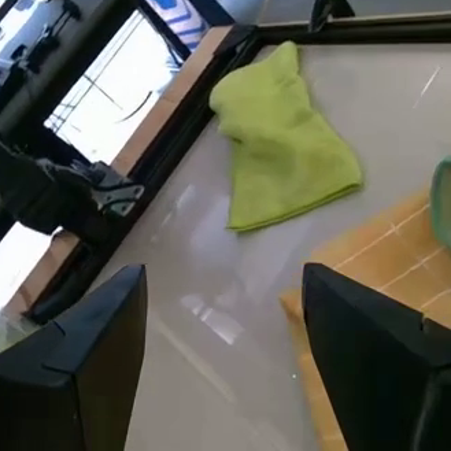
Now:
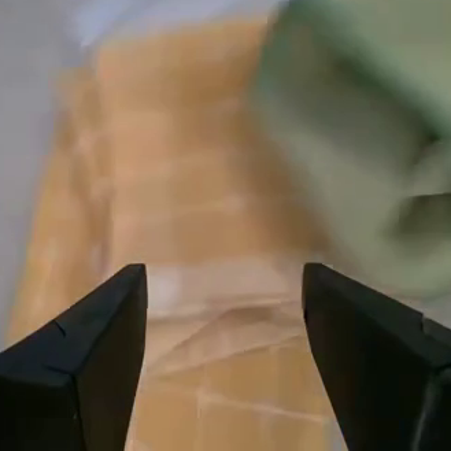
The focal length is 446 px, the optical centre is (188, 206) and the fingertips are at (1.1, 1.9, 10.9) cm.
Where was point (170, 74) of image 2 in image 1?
[365, 258]
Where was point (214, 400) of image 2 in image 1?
out of view
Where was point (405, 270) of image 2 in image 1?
out of view
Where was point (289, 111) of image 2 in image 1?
out of view
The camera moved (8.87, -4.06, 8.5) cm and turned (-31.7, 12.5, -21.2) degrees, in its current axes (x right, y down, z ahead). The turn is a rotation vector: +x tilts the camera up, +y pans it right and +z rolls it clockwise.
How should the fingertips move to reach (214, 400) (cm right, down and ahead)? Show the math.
Same point in image 1: out of view, so can't triangulate
Estimated depth ≈ 22.1 cm
Right of the camera = (x - centre x) * depth / focal length = (214 - 188) * 22.1 / 446 = 1.3 cm
Down from the camera = (y - centre y) * depth / focal length = (400 - 206) * 22.1 / 446 = 9.6 cm
From the fingertips = (right, down, depth) - fingertips = (1.3, 9.6, 22.1) - (1.1, 1.9, 10.9) = (0.2, 7.7, 11.2) cm
Between the fingers? no
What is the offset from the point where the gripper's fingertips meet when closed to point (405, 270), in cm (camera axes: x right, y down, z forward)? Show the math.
Same point in image 1: out of view, so can't triangulate
Estimated depth ≈ 18.9 cm
Right of the camera = (x - centre x) * depth / focal length = (405 - 188) * 18.9 / 446 = 9.2 cm
Down from the camera = (y - centre y) * depth / focal length = (270 - 206) * 18.9 / 446 = 2.7 cm
From the fingertips = (right, down, depth) - fingertips = (9.2, 2.7, 18.9) - (1.1, 1.9, 10.9) = (8.1, 0.8, 8.0) cm
Between the fingers? no
